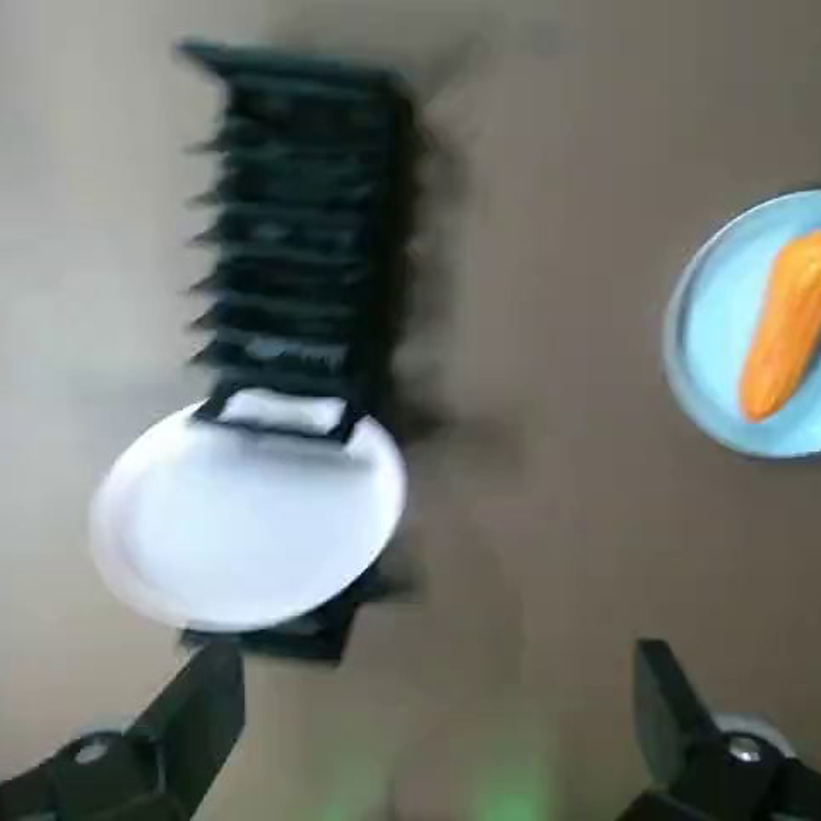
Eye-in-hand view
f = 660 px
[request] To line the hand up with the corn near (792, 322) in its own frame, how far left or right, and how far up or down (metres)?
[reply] Right: 0.218 m; up: 0.082 m
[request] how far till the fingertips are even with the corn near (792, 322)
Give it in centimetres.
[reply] 30.0 cm
